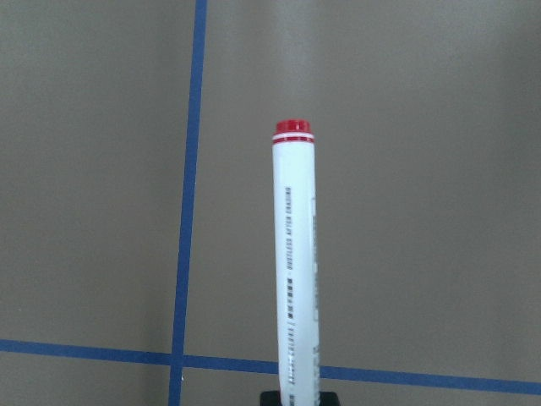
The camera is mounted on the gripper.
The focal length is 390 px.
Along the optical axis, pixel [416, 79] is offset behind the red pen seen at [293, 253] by 8 in.
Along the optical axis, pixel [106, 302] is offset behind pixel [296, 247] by 8 in.
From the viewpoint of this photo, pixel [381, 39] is 13 in away.
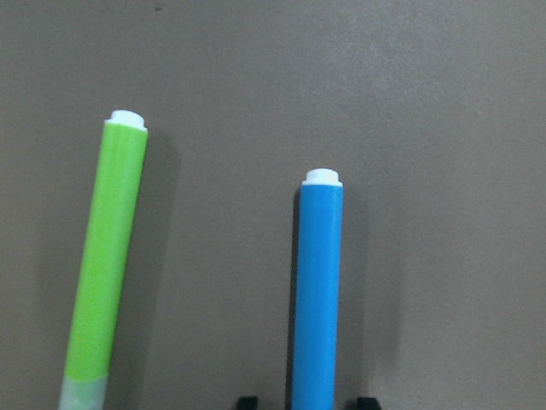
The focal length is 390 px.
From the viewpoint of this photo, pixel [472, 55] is 6 in away.
